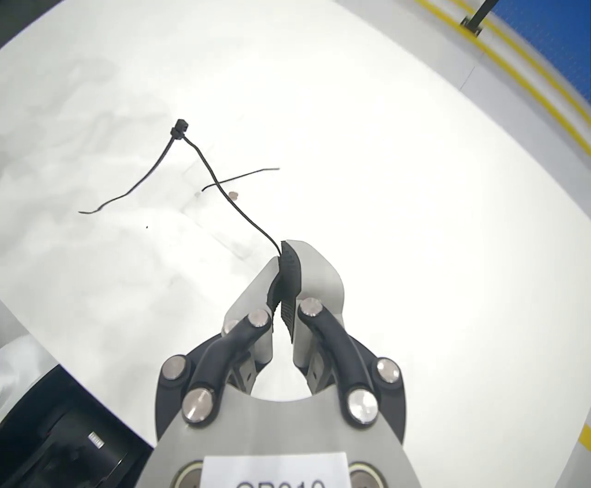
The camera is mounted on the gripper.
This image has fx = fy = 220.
Q: In the actual world, pixel column 59, row 265 is how far from the white table at column 415, row 185? A rough figure will do.
A: roughly 42 centimetres
Q: In the actual world, pixel column 233, row 239 is how far from pixel column 388, row 264? A rough figure will do.
A: roughly 18 centimetres
Q: In the actual world, pixel column 293, row 134 is how far from pixel column 141, row 103? A rough figure will do.
A: roughly 19 centimetres
Q: In the actual world, pixel column 67, row 244 is how far from pixel column 222, row 244? A rough figure will do.
A: roughly 16 centimetres
Q: the white table at column 415, row 185 further from lens than pixel column 67, row 244
(yes/no)
A: yes
Q: Report the depth value at pixel column 141, row 103. A rough figure will do.
A: 26 centimetres from the camera.
